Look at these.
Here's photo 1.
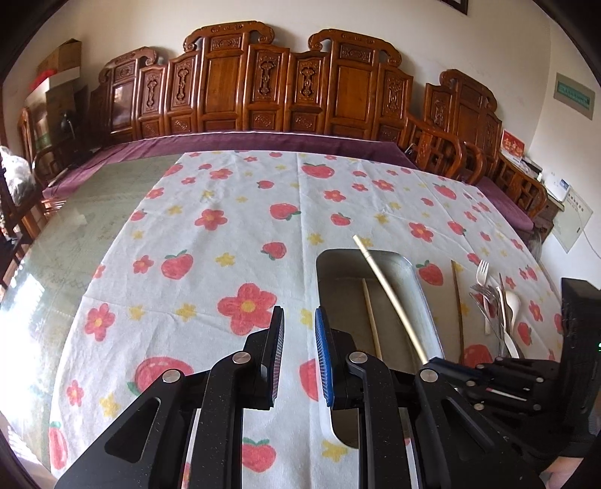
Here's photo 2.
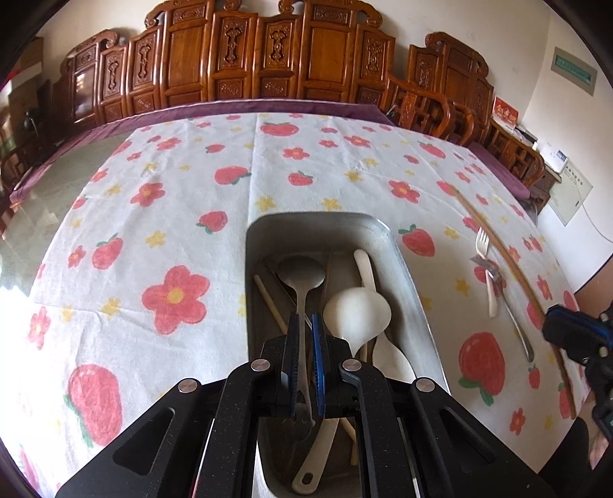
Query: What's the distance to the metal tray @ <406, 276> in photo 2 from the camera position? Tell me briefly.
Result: 17.0 centimeters, roughly.
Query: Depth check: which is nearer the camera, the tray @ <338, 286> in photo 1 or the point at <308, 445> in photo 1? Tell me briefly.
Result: The point at <308, 445> in photo 1 is nearer.
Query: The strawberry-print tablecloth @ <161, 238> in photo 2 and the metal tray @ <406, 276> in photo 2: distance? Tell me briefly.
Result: approx 25.0 centimeters
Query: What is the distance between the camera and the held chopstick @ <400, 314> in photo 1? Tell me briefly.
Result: Somewhere near 26.1 centimeters.
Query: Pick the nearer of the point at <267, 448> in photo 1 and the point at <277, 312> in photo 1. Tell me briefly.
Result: Closer: the point at <277, 312> in photo 1
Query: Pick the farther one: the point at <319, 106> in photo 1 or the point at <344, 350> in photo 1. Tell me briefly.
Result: The point at <319, 106> in photo 1 is further away.
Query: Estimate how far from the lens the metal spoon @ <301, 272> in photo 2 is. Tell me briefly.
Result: Maybe 21.5 centimeters.
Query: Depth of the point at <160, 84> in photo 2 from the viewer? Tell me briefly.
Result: The camera is 76.4 centimeters from the point at <160, 84> in photo 2.
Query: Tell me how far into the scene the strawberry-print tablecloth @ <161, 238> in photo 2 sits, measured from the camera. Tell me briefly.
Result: Roughly 22.9 centimeters from the viewpoint.
